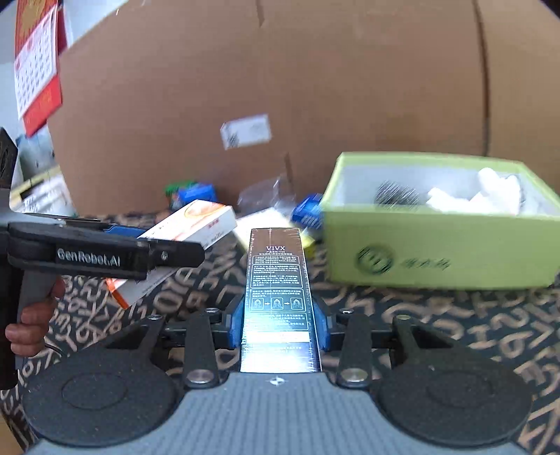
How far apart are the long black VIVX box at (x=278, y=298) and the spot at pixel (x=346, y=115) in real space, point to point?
12.3 in
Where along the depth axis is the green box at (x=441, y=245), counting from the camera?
7.2 in
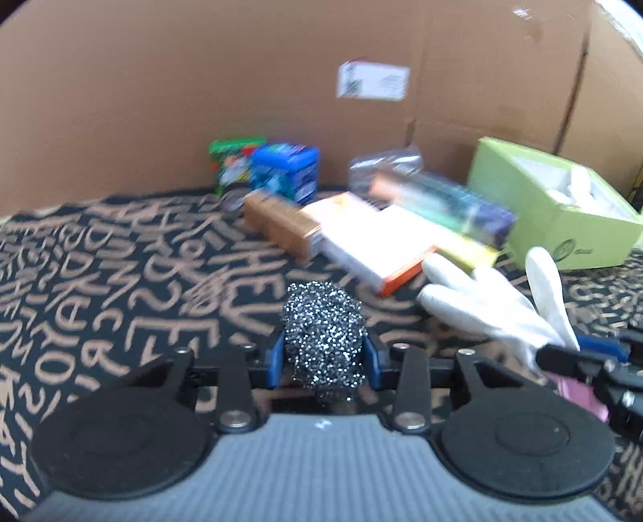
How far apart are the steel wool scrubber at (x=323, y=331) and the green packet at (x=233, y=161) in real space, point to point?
9.8 in
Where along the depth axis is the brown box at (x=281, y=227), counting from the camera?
9.8 in
